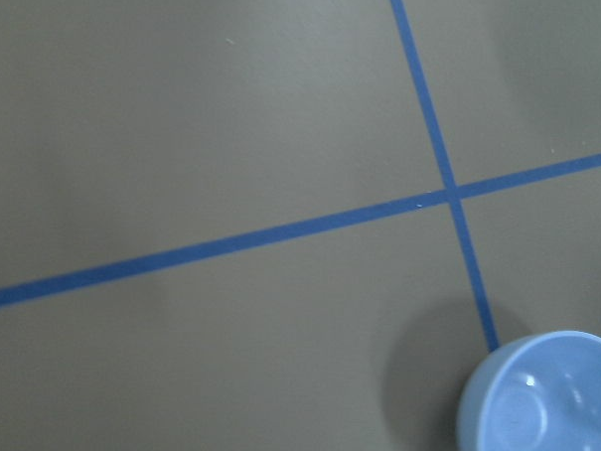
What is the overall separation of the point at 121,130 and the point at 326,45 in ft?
0.528

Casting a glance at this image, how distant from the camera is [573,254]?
38.4 centimetres

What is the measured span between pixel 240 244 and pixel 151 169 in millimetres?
77

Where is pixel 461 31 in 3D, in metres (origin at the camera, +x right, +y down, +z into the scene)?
(0.132, -0.159, 0.378)

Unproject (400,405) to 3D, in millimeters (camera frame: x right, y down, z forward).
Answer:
(71, 128, 330)

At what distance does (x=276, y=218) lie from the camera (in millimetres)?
321

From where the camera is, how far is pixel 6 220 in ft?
0.913

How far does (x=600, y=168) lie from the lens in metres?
0.401

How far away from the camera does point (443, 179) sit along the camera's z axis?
0.359 m

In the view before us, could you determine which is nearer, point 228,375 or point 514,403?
point 228,375

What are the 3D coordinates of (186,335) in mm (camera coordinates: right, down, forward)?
(-74, 71, 297)

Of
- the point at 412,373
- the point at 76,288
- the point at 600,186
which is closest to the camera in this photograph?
the point at 76,288

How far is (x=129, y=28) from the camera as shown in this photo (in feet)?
1.014

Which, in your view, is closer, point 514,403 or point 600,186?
point 514,403

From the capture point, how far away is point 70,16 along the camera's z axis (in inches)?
11.81

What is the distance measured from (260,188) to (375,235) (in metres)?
0.092

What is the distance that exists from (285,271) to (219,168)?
0.084m

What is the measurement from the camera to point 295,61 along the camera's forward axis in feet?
1.108

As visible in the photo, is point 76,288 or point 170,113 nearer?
point 76,288

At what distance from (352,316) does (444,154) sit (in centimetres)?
14.6

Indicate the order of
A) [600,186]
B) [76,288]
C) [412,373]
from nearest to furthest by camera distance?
[76,288] → [412,373] → [600,186]

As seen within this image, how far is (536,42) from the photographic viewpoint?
0.398 metres

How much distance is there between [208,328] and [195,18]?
0.214 metres
